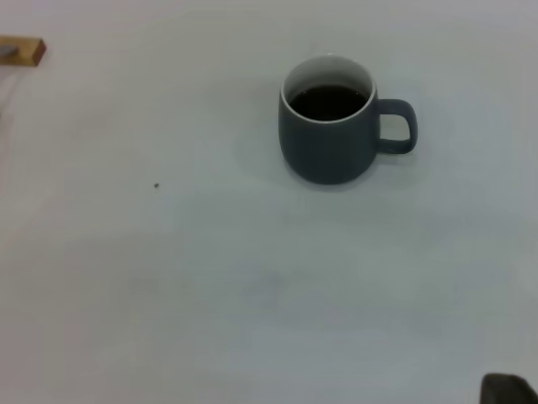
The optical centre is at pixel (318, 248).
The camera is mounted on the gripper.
Relative to the camera, what is the 3D location of the cup? Give three values in m along the axes x forward, y left, z up. 0.583, -0.012, 0.132
